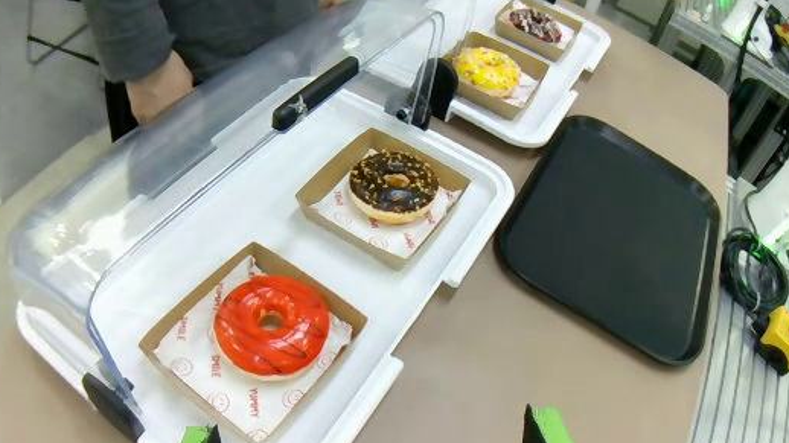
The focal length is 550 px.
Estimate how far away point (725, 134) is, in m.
0.803
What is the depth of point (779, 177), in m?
0.771
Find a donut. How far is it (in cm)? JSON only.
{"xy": [273, 317], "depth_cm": 45.0}
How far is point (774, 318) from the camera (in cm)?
68.2
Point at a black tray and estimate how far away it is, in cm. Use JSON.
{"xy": [608, 229], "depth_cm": 60.7}
